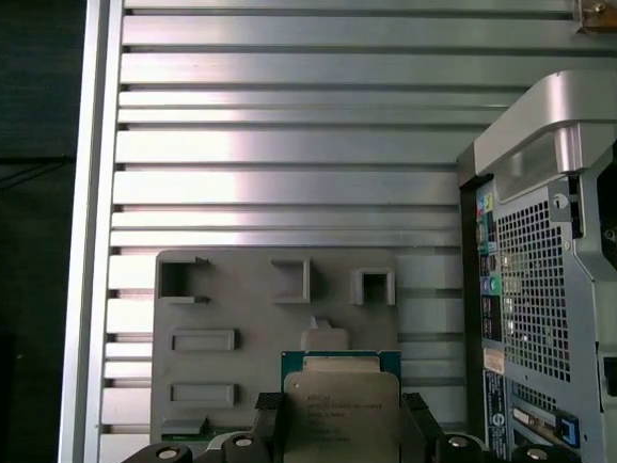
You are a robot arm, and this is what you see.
[request] Please compare the cpu at [339, 419] and the point at [81, 169] and say which is nearer to the camera.
[reply] I'd say the cpu at [339, 419].
[request] What's the distance to the fixture at [255, 346] from the camera position?
[reply] It's roughly 37.4 cm from the lens.
[request] Which would the camera see as farther away: the point at [438, 433] or the point at [569, 408]?
[reply] The point at [569, 408], by depth.
[request] Tell me the distance from the viewpoint to the point at [496, 250].
[reply] The point at [496, 250] sits about 33.6 cm away.
[request] If I'm looking through this camera, how far away is the point at [359, 125]?
[reply] Somewhere near 41.0 cm.
